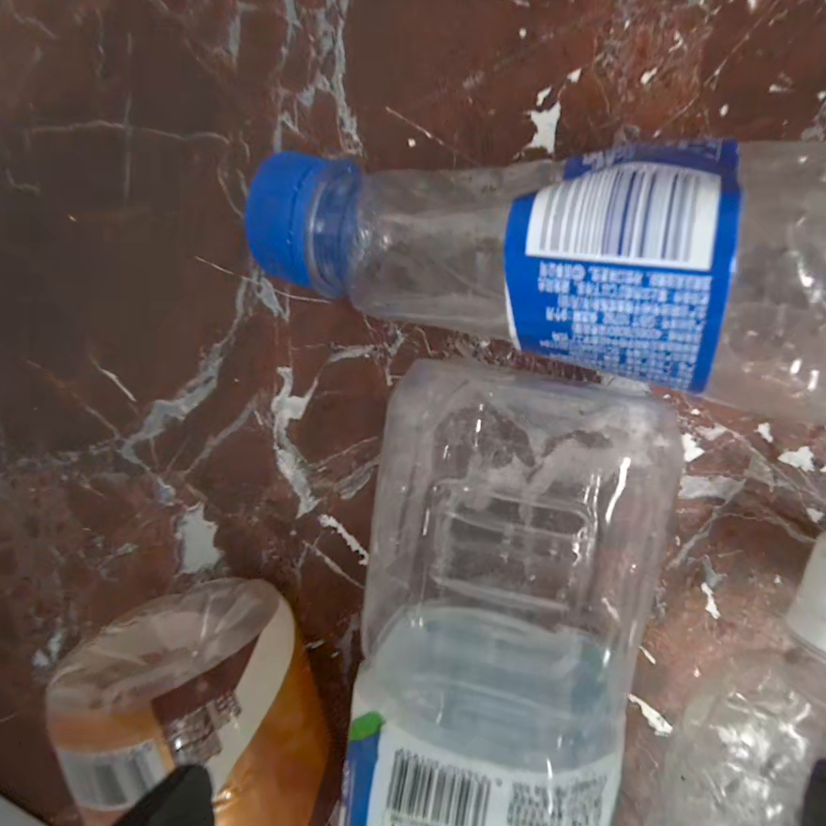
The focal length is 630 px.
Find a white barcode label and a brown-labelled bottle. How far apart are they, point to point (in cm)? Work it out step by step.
White barcode label: pixel (440, 796), depth ~ 12.8 cm
Brown-labelled bottle: pixel (212, 737), depth ~ 14.2 cm
Gap across the image ~ 5.3 cm
Depth gap = 14.2 - 12.8 = 1.4 cm
Distance = sqrt(gap across the image**2 + depth gap**2) = sqrt(5.3**2 + 1.4**2) = 5.5 cm
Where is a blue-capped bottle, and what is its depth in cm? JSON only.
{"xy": [634, 273], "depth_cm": 11.4}
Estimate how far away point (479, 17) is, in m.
0.172
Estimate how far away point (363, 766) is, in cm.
13.2
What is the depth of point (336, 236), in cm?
14.7
